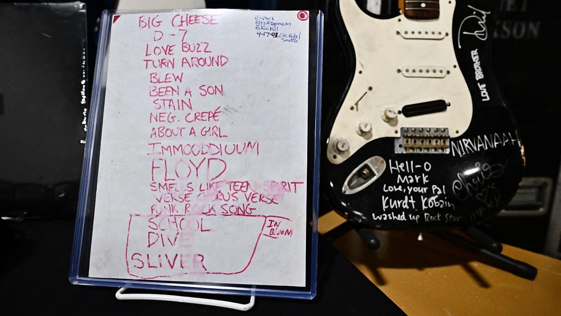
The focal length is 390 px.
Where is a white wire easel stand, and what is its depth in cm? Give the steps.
Location: (186, 299)
Edges: (115, 294), (252, 305)
Size in pixels = √((252 − 115)² + (305 − 294)²) = 137 px
Actual size ≈ 14.1 cm
Distance = focal length × actual size ÷ size in pixels = 390 × 14.1 ÷ 137 = 40.1 cm
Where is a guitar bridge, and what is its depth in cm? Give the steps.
Location: (423, 140)
Edges: (395, 142), (449, 140)
Size in pixels = √((449 − 395)² + (142 − 140)²) = 54 px
Actual size ≈ 7.0 cm
Distance = focal length × actual size ÷ size in pixels = 390 × 7.0 ÷ 54 = 50.6 cm
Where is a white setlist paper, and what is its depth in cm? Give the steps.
Location: (204, 149)
Edges: (190, 279), (217, 12)
Size in pixels = √((217 − 190)² + (279 − 12)²) = 268 px
Actual size ≈ 28.8 cm
Distance = focal length × actual size ÷ size in pixels = 390 × 28.8 ÷ 268 = 41.9 cm
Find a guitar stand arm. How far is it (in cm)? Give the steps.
Location: (491, 255)
Edges: (433, 231), (536, 274)
Size in pixels = √((536 − 433)² + (274 − 231)²) = 112 px
Actual size ≈ 15.0 cm
Distance = focal length × actual size ÷ size in pixels = 390 × 15.0 ÷ 112 = 52.2 cm
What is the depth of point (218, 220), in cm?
40.9
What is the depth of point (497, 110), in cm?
50.8
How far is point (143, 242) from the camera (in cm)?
41.2
